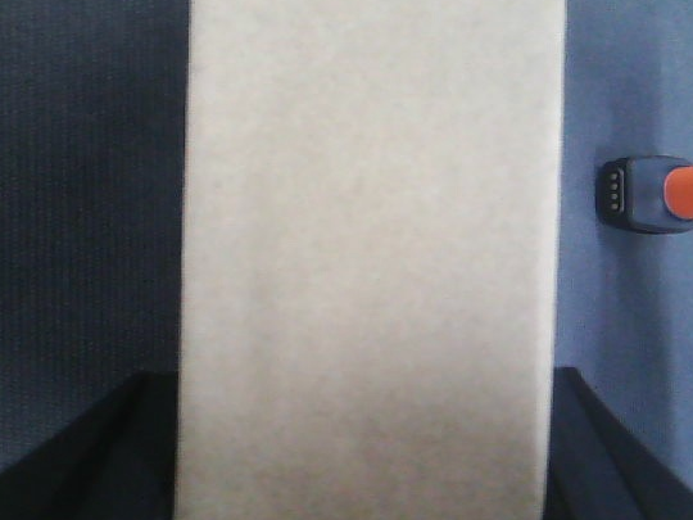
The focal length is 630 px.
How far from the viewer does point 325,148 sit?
70 millimetres

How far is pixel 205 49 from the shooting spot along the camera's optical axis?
2.95 inches

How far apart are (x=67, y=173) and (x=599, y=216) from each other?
274 mm

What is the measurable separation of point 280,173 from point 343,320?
1.8 cm

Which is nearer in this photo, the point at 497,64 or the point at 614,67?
the point at 497,64

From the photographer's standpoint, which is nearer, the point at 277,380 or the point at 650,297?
the point at 277,380

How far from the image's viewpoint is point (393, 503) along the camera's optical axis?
0.246 feet

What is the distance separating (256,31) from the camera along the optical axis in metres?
0.075

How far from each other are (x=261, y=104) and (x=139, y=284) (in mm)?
163

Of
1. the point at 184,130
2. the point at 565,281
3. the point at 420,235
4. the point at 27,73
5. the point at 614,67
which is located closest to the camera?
the point at 420,235

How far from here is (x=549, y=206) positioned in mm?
75

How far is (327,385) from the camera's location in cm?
7.3

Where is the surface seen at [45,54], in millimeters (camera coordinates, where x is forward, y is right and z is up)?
(203, -97, 66)

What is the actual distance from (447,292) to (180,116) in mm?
182

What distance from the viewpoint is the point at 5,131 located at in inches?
7.80

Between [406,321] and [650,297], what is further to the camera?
[650,297]

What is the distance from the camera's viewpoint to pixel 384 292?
0.070m

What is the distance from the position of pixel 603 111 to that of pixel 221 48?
0.331 metres

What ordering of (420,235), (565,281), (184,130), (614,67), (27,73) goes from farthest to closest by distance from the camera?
(614,67) > (565,281) > (184,130) > (27,73) > (420,235)

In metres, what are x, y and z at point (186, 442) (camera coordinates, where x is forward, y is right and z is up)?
(0.076, -0.019, -0.021)

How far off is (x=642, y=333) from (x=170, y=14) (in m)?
0.307

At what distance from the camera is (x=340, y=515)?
0.075 m

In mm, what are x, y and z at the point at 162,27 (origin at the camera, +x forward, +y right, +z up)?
(223, -66, 83)
